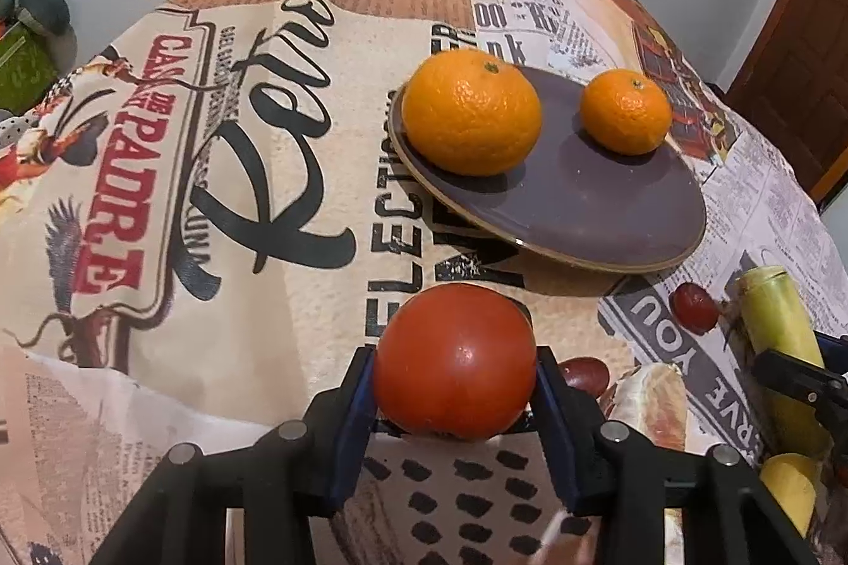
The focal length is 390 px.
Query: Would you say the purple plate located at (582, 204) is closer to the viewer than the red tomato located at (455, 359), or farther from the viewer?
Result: farther
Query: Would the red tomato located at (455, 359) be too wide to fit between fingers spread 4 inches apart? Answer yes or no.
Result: no
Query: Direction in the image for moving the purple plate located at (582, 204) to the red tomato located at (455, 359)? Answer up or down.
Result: down
